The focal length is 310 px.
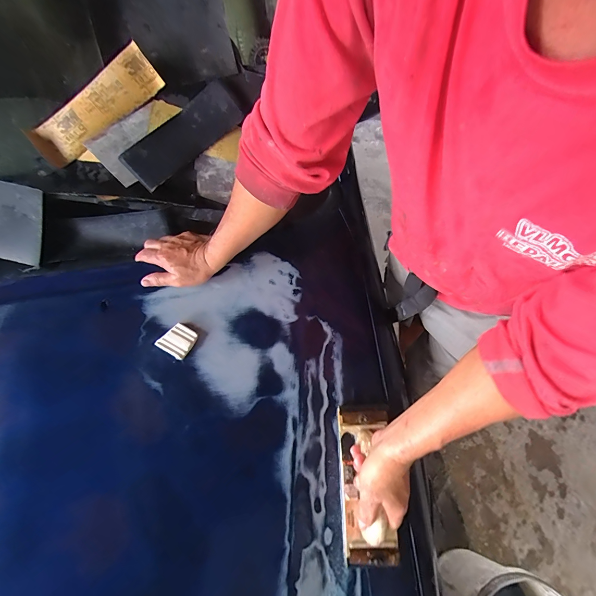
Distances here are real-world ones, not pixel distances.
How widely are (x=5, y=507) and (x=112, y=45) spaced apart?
0.75m

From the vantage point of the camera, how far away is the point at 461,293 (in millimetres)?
402

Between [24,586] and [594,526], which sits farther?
[594,526]

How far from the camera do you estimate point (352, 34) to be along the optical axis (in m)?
0.25

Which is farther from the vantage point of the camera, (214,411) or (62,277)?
(62,277)

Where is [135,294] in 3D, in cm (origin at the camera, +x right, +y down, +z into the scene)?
(-28.7, -0.7, 54.7)

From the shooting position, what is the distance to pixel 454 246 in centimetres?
33.1

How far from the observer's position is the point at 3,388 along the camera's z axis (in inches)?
19.60

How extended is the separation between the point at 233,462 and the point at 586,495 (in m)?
2.20

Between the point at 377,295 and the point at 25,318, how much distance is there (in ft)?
2.13

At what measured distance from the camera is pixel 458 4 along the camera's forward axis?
0.18 m

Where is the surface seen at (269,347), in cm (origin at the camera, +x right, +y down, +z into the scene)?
(-5.0, 8.7, 54.1)

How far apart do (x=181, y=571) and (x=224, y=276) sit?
0.45 m

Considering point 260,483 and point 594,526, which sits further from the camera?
point 594,526

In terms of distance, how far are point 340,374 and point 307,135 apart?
39.1 centimetres

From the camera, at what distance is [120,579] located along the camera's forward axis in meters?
0.43

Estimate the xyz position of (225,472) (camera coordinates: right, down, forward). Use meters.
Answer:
(-0.114, 0.276, 0.489)

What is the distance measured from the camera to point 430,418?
387mm

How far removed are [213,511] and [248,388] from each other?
185mm

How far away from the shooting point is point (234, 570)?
45.2 centimetres

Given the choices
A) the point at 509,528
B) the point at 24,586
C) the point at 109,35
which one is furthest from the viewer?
the point at 509,528

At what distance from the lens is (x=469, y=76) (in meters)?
0.20

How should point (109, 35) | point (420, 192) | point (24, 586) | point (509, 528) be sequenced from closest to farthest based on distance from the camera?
point (420, 192), point (24, 586), point (109, 35), point (509, 528)
